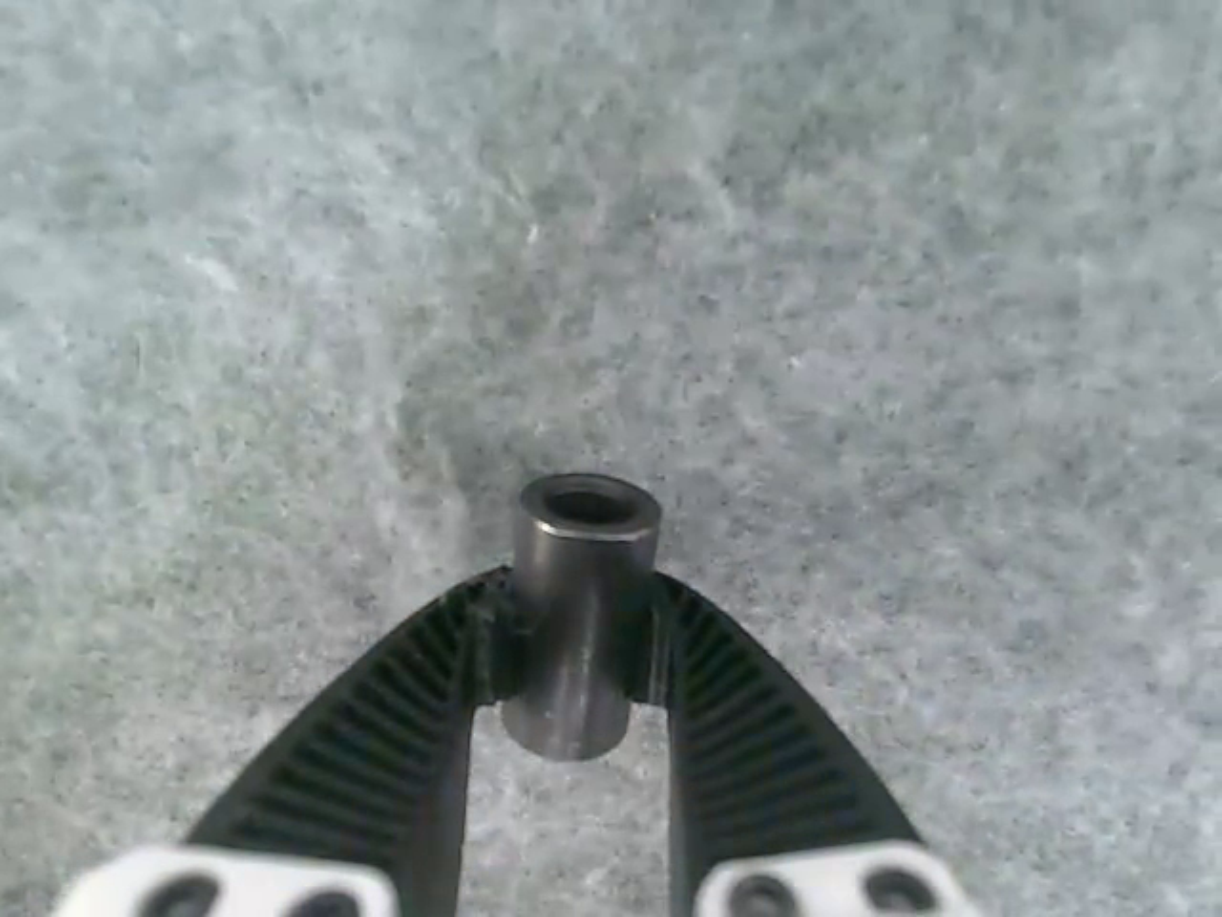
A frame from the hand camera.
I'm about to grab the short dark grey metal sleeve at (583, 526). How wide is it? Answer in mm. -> 16 mm
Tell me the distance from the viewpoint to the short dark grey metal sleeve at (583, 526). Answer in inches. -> 4 in
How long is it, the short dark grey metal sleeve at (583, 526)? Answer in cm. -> 4 cm
